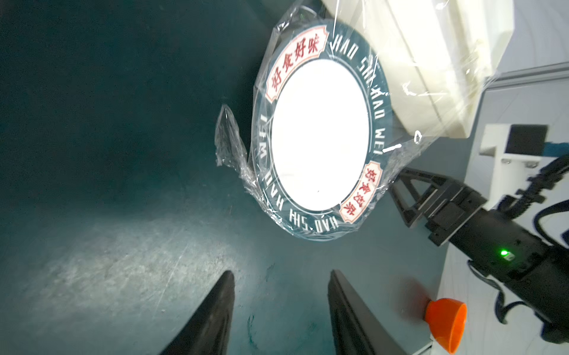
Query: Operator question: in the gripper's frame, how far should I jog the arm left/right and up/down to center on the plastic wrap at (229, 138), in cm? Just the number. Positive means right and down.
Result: (-4.2, -4.0)
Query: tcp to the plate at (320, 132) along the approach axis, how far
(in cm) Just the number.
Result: 13.7
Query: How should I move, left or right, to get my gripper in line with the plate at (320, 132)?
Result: right
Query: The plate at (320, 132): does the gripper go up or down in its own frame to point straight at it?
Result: up
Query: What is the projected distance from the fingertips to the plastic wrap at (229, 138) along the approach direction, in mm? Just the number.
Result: 91
